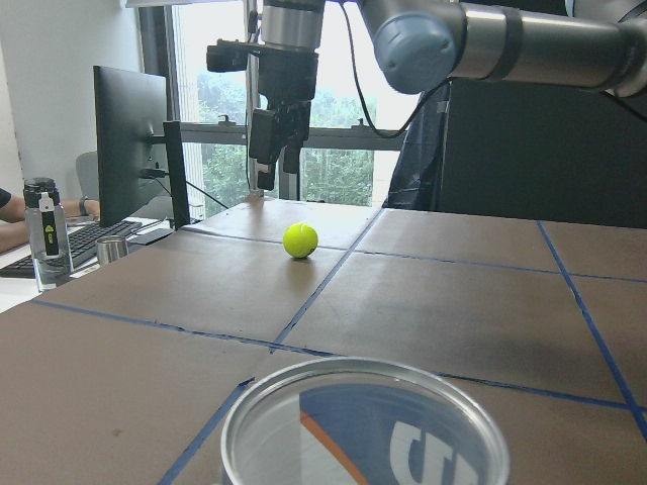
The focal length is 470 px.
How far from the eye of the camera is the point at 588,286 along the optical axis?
793 mm

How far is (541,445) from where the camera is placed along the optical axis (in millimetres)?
427

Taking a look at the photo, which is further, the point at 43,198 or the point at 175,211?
the point at 175,211

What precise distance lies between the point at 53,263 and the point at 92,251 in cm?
22.2

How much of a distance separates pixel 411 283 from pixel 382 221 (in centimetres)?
41.0

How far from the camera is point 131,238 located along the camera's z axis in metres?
1.267

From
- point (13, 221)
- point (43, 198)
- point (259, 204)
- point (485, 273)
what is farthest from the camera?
point (13, 221)

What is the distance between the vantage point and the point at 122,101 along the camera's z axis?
99.8 cm

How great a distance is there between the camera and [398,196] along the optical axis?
2.365 meters

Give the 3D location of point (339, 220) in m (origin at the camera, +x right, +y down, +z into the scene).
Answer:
(0.039, -0.062, 1.195)

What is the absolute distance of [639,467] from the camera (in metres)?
0.400

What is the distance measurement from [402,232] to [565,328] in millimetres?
491

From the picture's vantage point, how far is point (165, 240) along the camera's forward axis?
101.3 cm

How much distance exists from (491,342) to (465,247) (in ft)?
1.352

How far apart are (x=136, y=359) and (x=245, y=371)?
0.134 m

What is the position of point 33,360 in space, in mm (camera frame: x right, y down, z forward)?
(-343, 136, 555)

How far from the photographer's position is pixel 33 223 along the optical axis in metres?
0.908

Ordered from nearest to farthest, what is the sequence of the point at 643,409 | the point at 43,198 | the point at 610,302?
the point at 643,409
the point at 610,302
the point at 43,198

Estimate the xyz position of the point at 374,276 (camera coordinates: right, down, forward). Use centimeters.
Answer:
(8.9, 5.5, 82.8)

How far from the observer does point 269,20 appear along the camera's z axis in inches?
20.36

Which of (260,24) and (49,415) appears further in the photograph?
(260,24)

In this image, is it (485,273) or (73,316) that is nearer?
(73,316)

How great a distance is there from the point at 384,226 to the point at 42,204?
726 mm
